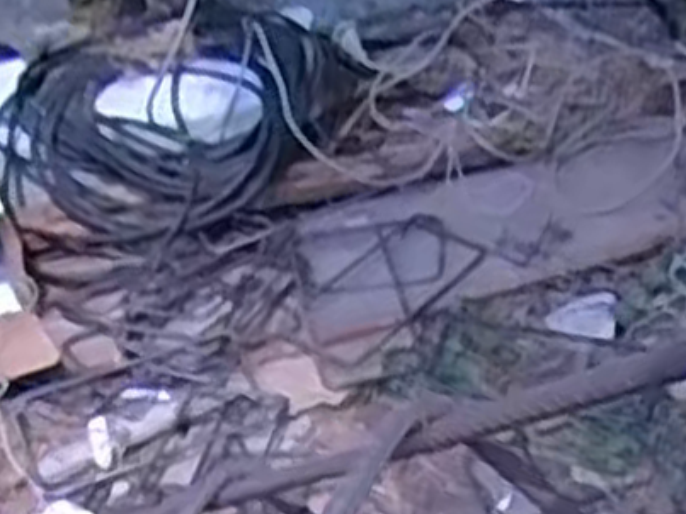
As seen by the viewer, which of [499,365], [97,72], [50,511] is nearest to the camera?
[50,511]

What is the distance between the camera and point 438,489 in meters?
1.031

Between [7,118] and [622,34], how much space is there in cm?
64.9

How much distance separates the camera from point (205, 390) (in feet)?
3.687

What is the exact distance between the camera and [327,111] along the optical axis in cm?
132.6

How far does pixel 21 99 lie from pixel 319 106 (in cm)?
28.9

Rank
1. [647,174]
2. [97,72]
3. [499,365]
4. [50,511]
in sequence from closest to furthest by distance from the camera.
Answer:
[50,511] < [499,365] < [647,174] < [97,72]

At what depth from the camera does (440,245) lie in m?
1.223

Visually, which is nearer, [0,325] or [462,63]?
[0,325]

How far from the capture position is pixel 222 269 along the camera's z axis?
1.238 meters

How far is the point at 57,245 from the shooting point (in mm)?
1284

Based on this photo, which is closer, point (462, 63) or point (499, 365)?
point (499, 365)

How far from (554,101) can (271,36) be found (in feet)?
0.953

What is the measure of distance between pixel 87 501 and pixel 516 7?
770 millimetres

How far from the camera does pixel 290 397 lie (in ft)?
3.627

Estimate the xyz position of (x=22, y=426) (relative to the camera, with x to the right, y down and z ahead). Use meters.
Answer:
(-0.258, 0.138, 1.099)

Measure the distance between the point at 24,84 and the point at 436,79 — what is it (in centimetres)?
41.5

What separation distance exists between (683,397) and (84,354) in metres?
0.503

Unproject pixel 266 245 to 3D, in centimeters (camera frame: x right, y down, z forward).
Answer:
(-7.0, -1.0, 125.8)

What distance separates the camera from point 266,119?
4.131ft

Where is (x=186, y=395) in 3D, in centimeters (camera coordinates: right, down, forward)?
(-13.0, 11.6, 112.2)

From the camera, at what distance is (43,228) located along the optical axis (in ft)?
4.224

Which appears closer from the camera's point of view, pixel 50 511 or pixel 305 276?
pixel 50 511
